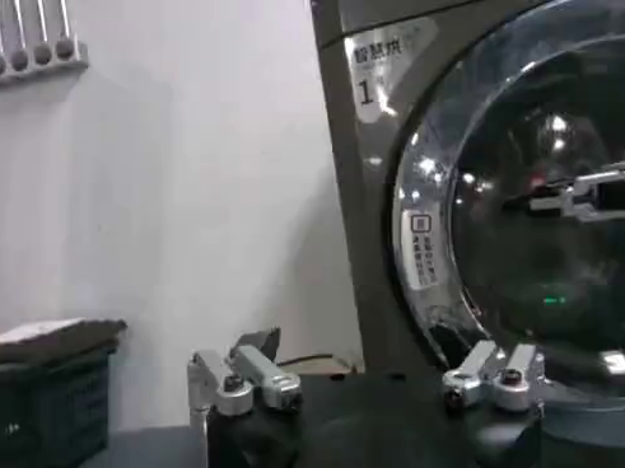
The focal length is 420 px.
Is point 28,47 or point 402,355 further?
point 28,47

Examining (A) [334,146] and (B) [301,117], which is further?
(B) [301,117]

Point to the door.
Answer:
(444,153)

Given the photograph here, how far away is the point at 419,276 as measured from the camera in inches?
20.39

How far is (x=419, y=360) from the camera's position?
55.4 cm

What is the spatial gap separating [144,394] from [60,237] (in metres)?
0.694

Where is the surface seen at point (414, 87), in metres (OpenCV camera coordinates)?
(0.132, -0.190, 0.535)

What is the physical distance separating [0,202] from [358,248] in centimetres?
177.7

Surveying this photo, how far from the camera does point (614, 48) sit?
45.5 cm

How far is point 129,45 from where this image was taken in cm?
152.7

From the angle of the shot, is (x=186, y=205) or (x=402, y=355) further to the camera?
(x=186, y=205)

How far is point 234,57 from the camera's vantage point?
1.414 metres

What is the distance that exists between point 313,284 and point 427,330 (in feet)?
2.908

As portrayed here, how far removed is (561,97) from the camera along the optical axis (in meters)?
0.487

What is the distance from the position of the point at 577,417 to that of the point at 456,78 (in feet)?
1.450

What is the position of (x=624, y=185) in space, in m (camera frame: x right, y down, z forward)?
(0.256, -0.040, 0.326)

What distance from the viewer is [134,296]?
1612 mm

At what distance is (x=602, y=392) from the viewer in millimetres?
463
